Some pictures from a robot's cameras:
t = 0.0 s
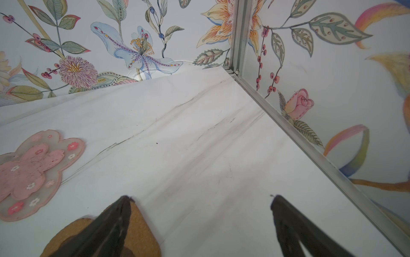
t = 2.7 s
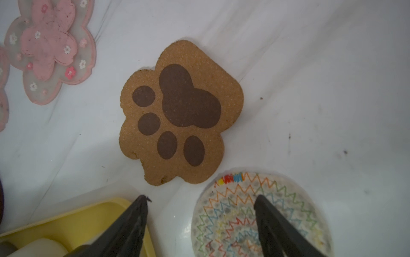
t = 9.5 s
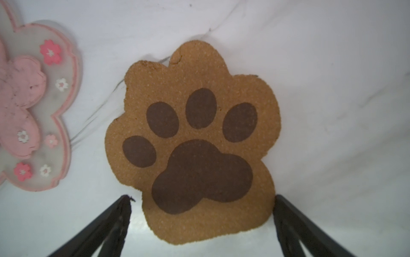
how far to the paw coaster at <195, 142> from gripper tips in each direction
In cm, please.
Left 0.2 cm / up 3.3 cm / forward 1.7 cm.

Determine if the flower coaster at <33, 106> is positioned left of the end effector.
Yes.

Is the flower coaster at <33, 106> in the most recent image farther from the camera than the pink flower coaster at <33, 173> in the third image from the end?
No.

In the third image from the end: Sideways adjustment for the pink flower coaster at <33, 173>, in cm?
Left 24.4 cm.

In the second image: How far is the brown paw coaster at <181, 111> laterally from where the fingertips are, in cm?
Left 1.5 cm.

